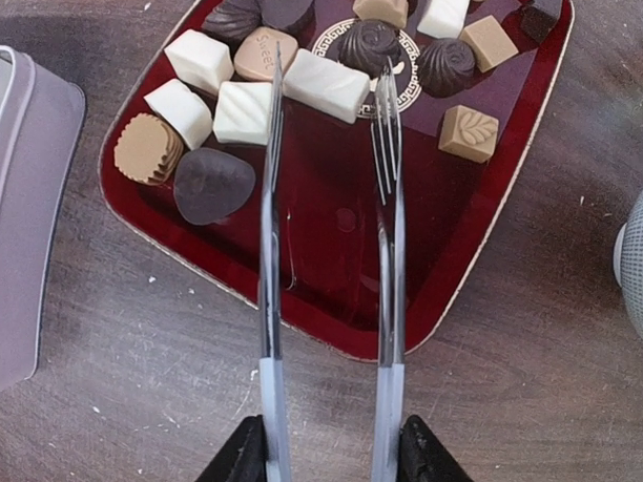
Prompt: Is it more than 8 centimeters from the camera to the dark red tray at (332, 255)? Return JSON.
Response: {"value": true}

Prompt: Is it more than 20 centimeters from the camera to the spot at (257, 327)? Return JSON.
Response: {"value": false}

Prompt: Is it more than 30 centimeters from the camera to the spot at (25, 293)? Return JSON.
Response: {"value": false}

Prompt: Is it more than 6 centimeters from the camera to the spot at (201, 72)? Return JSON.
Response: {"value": true}

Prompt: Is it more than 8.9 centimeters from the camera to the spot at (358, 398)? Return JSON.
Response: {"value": true}

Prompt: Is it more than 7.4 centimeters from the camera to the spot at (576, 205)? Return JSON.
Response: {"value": true}

